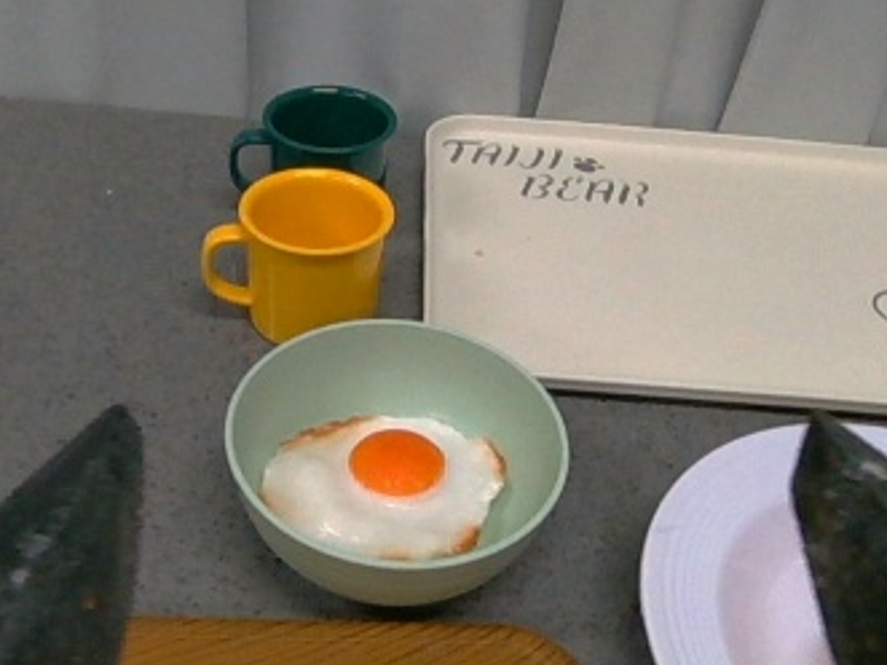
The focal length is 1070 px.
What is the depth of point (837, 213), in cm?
68.7
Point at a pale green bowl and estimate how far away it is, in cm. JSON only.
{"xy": [379, 366], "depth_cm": 47.7}
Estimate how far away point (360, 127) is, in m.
0.633
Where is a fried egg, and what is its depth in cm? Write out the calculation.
Position in the image: (373, 486)
Opposite edges: (263, 479), (496, 494)
Size in pixels = √((496 - 263)² + (494 - 479)²) = 233 px
Real size ≈ 9.6 cm
Depth = focal length × real size / size in pixels = 1070 × 9.6 / 233 = 44.1 cm
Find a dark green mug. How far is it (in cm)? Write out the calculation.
Position in the image: (338, 127)
Opposite edges: (233, 140), (396, 130)
Size in pixels = √((396 - 233)² + (140 - 130)²) = 163 px
Real size ≈ 9.4 cm
Depth = focal length × real size / size in pixels = 1070 × 9.4 / 163 = 61.7 cm
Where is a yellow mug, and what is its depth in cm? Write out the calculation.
Position in the image: (314, 226)
Opposite edges: (207, 237), (378, 270)
Size in pixels = √((378 - 207)² + (270 - 237)²) = 174 px
Real size ≈ 8.6 cm
Depth = focal length × real size / size in pixels = 1070 × 8.6 / 174 = 52.9 cm
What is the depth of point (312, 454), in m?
0.449
